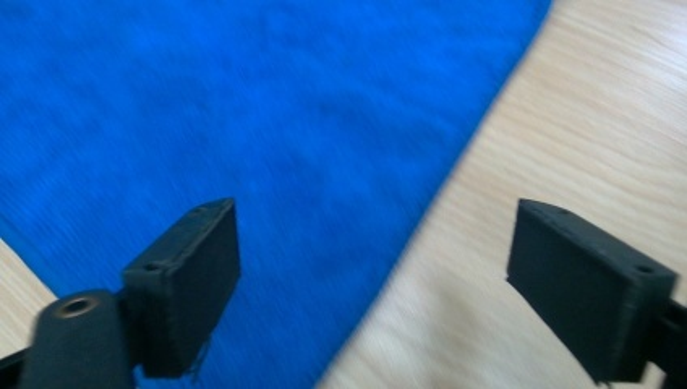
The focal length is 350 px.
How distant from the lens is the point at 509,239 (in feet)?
0.447

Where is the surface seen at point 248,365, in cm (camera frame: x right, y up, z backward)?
(-3.0, -5.5, -11.3)

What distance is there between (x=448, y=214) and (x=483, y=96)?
68mm

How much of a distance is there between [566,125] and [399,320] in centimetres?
12.2

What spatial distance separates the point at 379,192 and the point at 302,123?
4.8 centimetres

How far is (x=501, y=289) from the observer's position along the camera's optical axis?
127mm

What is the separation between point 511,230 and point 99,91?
0.194 metres

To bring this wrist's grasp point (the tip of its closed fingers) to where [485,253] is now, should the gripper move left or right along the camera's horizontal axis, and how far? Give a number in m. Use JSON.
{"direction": "right", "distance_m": 0.045}

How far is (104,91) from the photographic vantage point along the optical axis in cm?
16.6

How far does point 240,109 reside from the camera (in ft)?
0.533

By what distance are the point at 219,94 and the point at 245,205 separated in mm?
61

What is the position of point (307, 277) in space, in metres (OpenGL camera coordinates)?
(-0.013, -0.030, -0.127)

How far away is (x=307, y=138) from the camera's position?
0.512 feet

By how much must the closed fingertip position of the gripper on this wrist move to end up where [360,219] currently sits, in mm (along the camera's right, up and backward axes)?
(-2, -3, -26)

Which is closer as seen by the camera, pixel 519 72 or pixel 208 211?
pixel 208 211

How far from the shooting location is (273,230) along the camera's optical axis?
0.135 m

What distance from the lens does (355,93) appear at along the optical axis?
0.169m

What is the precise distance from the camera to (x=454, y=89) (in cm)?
17.2

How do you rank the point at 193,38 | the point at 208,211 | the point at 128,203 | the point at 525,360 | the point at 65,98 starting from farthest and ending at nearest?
1. the point at 193,38
2. the point at 65,98
3. the point at 128,203
4. the point at 525,360
5. the point at 208,211

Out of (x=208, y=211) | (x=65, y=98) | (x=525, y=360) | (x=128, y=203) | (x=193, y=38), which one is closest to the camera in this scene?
(x=208, y=211)

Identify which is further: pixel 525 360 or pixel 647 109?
pixel 647 109

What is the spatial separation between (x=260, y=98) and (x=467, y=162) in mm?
99

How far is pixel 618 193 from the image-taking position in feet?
0.482

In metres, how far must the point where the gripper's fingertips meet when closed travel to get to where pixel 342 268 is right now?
0.028

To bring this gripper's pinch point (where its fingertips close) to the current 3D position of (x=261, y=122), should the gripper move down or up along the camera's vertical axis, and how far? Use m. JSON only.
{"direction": "up", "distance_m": 0.039}

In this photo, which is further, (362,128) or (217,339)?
(362,128)

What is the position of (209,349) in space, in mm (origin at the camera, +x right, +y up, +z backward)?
(-44, -51, -115)
